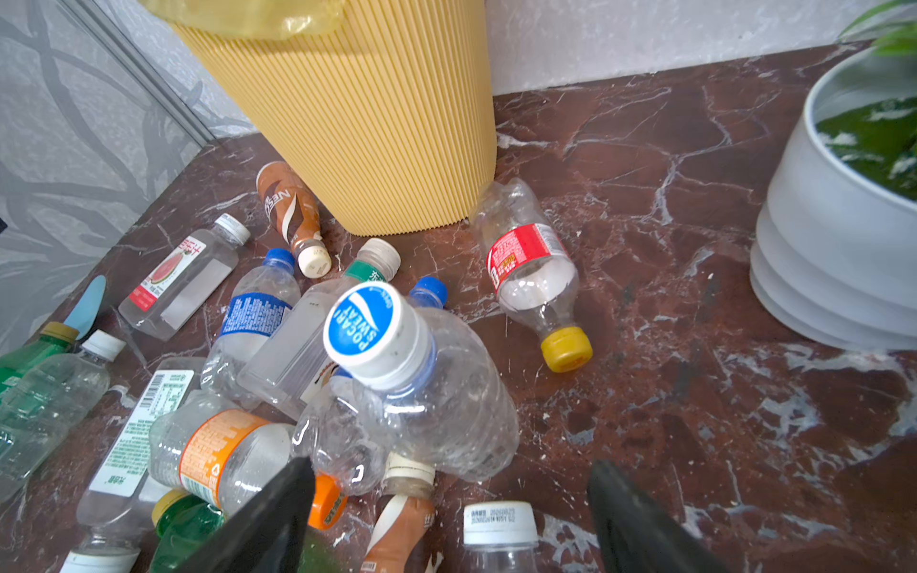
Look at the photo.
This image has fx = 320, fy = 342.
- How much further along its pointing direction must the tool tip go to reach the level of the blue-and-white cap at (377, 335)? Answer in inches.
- 0.9in
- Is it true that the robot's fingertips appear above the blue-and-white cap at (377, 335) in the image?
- No
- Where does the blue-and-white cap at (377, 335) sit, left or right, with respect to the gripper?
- Left
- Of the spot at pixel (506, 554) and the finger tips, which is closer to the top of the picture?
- The finger tips
